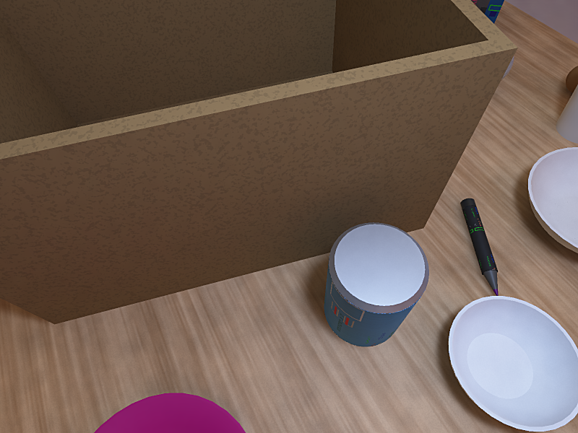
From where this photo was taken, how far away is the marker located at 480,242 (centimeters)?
The distance between the lens and the marker located at 480,242 is 38.5 centimetres.
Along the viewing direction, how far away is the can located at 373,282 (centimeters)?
The depth of the can located at 373,282 is 26.7 centimetres.
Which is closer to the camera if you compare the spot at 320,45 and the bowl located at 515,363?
In this photo, of the spot at 320,45 and the bowl located at 515,363, the one closer to the camera is the bowl located at 515,363.
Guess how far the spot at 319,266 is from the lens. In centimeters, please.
The z-distance from the camera to the spot at 319,266 is 39.4 centimetres.
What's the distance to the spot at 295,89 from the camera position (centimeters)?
In this image, the depth of the spot at 295,89 is roughly 21.6 centimetres.
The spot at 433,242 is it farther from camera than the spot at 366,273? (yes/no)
yes
